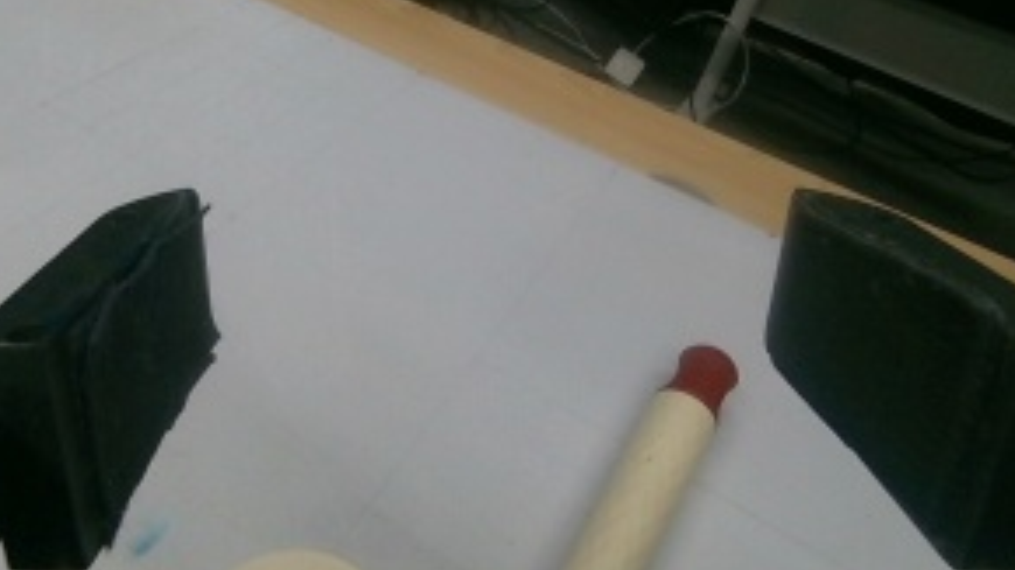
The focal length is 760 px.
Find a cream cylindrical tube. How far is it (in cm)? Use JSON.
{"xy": [628, 519], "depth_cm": 22.5}
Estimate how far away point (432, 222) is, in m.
0.34
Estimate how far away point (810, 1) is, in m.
1.47
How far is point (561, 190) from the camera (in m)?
0.36
